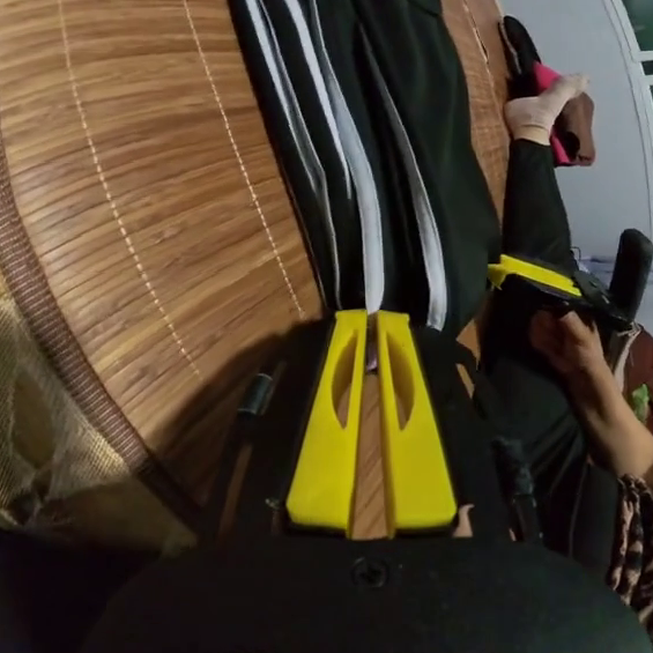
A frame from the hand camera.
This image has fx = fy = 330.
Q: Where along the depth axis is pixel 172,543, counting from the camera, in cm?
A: Pixel 172,543 sits about 12.9 cm away.
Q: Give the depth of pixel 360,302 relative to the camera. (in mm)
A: About 195 mm.
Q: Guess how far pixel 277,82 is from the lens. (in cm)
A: The camera is 15.0 cm from pixel 277,82.
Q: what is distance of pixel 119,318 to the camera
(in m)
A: About 0.119 m.
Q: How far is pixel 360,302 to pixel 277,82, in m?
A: It's about 0.136 m.
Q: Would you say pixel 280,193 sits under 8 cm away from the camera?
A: Nope
